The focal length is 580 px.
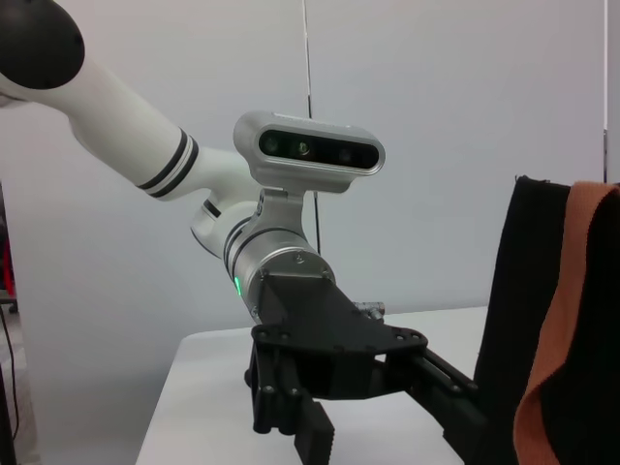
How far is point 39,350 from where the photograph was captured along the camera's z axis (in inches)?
31.56

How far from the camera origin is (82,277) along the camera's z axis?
79.2 cm

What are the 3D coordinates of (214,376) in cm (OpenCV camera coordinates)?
(-11.7, 16.4, 67.6)

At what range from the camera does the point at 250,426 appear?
21.99 inches

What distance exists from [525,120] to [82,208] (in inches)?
24.08

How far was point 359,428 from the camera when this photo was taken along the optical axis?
0.535 metres

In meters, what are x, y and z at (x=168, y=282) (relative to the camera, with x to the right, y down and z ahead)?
(-0.203, 0.067, 0.805)

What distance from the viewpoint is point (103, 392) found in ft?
2.686

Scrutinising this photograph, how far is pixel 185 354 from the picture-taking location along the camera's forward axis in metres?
0.750

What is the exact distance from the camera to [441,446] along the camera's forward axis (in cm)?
49.6

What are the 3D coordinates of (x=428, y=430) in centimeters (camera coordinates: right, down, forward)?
(9.9, 17.4, 52.0)

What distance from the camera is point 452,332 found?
2.462 feet

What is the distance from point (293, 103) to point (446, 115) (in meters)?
0.211

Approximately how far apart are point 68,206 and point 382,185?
420mm

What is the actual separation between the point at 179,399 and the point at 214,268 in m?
0.226

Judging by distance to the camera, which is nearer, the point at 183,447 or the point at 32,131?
the point at 183,447

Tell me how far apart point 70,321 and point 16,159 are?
0.223m

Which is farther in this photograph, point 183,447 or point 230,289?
point 230,289

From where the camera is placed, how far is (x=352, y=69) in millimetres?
784

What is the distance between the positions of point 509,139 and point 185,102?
444 mm

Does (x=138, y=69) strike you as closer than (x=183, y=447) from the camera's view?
No
